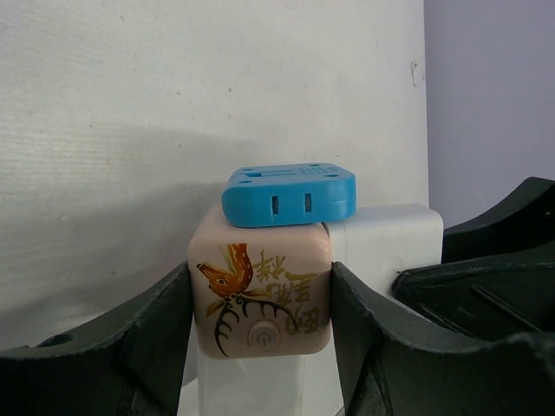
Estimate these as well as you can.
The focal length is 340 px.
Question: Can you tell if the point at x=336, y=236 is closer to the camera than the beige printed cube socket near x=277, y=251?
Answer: no

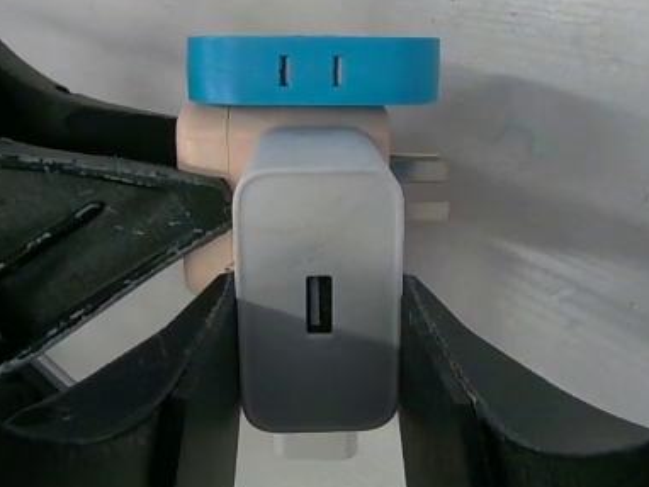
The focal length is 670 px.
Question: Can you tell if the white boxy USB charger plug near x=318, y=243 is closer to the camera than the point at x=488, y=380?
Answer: no

